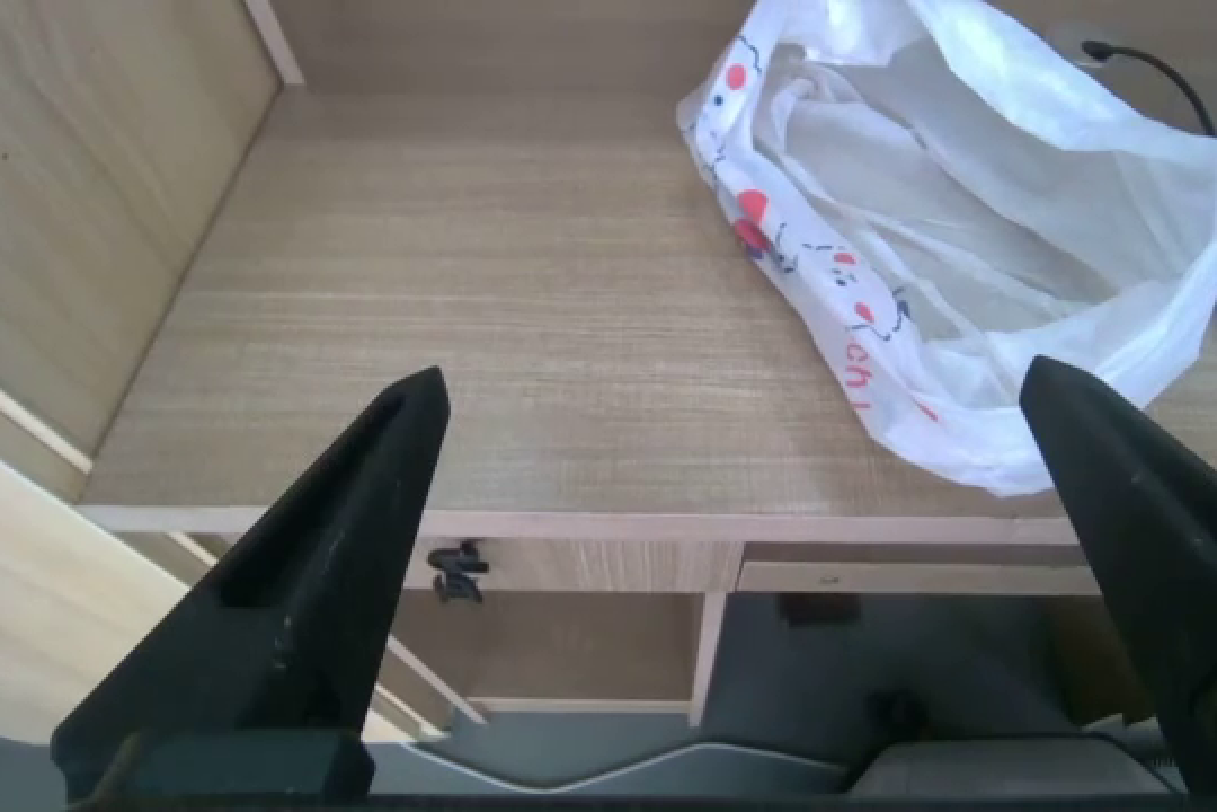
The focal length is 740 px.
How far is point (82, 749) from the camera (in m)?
0.063
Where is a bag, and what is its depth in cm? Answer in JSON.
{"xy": [985, 224], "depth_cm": 43.3}
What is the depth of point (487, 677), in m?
0.852
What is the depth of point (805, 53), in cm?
47.5
